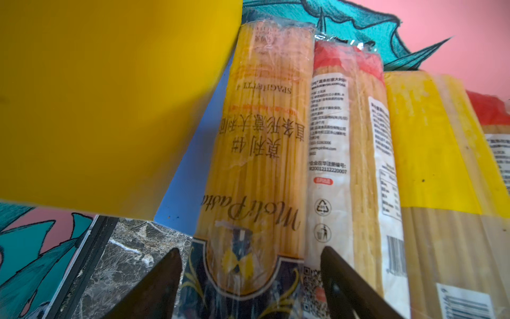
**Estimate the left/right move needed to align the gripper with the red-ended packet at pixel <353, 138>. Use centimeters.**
right 7.8 cm

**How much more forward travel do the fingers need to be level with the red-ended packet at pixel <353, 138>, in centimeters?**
~6.3 cm

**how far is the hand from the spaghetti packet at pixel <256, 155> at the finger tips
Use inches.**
~2.2 in

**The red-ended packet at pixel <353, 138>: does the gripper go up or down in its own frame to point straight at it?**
up

